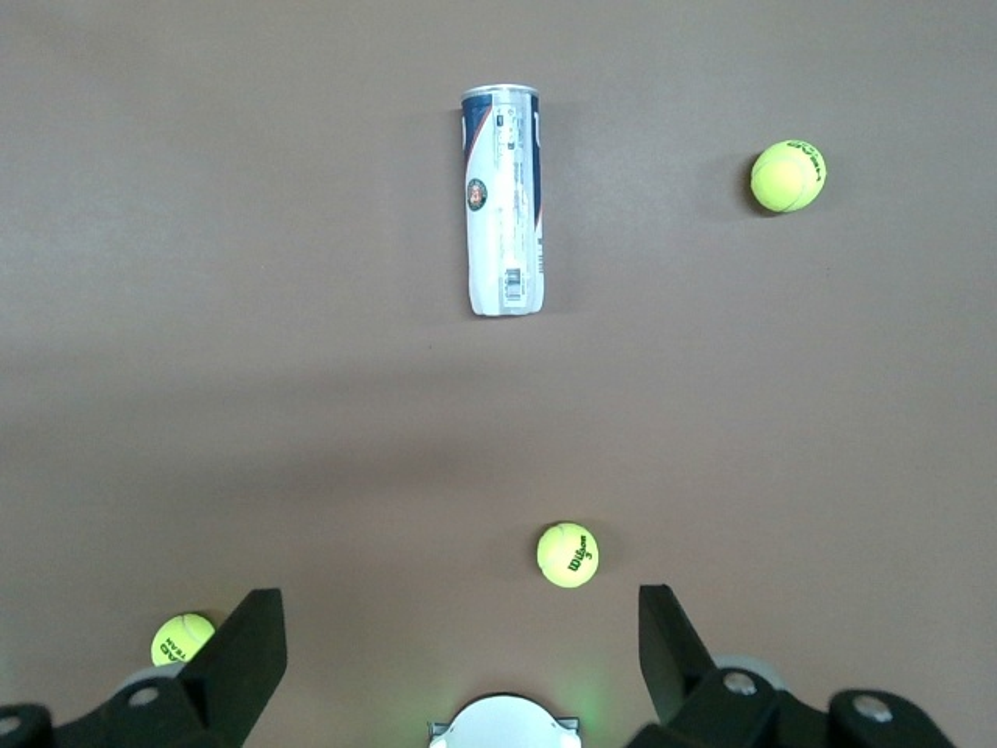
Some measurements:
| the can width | 7 cm |
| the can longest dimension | 21 cm |
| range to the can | 56 cm |
